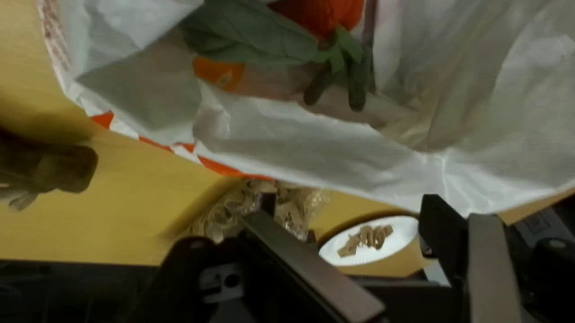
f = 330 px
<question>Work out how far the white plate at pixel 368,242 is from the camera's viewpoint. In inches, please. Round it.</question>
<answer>27 in</answer>
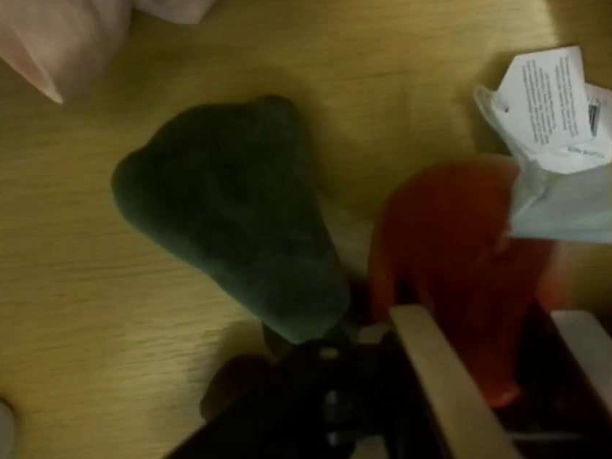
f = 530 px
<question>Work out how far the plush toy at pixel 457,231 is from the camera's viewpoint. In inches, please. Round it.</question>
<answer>6 in</answer>
